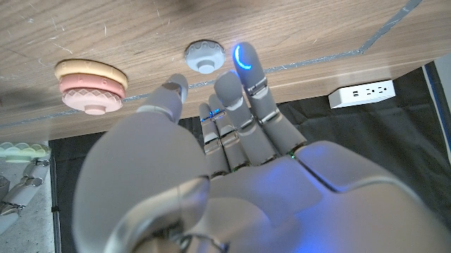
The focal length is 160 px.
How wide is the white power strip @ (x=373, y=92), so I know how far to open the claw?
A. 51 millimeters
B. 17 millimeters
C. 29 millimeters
A. 51 millimeters
